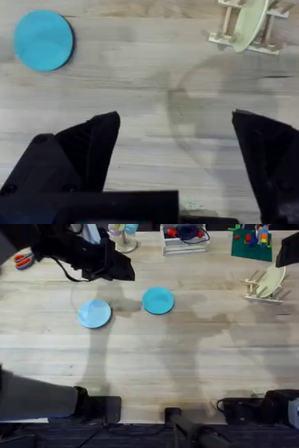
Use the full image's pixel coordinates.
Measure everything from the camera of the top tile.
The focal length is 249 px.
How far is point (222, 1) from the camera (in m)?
0.442
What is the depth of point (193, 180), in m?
0.482
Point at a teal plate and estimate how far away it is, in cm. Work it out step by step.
Pixel: (43, 39)
Opposite edges: (44, 9), (44, 71)
Apparent size = 71 - 9 = 62 px
True size ≈ 11.6 cm
Depth = focal length × true size / apparent size = 249 × 11.6 / 62 = 46.6 cm
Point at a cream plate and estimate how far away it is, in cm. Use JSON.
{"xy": [253, 13], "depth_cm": 37.2}
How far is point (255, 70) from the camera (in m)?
0.461
